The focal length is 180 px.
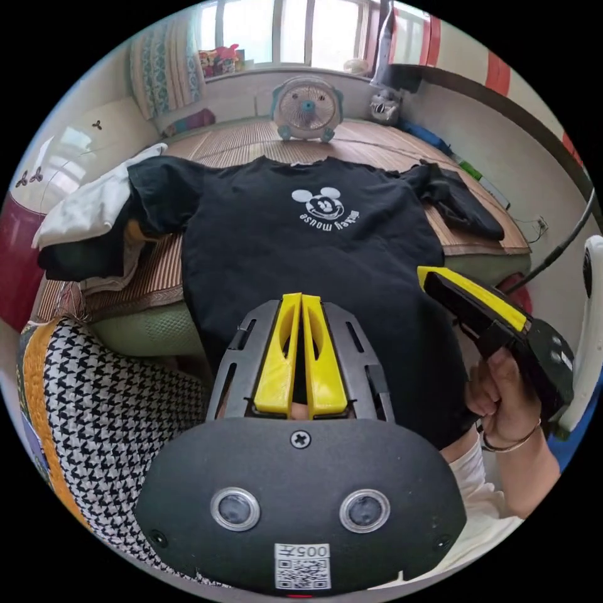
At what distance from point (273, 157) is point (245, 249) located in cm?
49.0

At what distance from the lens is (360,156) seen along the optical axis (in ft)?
1.901

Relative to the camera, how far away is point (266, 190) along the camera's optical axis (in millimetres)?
420

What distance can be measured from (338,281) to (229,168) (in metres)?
0.523

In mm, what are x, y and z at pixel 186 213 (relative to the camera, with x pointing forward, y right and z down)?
(356, -298, -230)

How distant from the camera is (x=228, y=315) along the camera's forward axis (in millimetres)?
265

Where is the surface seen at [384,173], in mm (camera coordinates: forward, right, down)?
(508, 302, -487)

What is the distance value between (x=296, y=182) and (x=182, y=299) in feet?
1.434

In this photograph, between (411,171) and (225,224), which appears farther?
(411,171)

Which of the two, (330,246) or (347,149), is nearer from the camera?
(330,246)

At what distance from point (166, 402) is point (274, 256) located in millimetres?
551

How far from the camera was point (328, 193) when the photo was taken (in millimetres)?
432

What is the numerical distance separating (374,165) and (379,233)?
439mm

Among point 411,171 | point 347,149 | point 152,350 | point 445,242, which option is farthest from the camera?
point 347,149

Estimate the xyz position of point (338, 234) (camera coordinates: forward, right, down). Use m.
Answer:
(0.372, 0.078, -0.156)

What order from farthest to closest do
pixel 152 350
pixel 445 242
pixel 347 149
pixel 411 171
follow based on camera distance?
pixel 347 149 > pixel 411 171 > pixel 445 242 > pixel 152 350

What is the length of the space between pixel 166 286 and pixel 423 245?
604mm

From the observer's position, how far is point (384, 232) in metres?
0.381

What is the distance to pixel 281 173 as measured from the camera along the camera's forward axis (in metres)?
0.460

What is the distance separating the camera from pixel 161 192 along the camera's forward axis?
0.892ft

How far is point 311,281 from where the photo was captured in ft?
1.011

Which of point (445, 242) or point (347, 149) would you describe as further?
point (347, 149)

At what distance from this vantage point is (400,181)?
0.451m
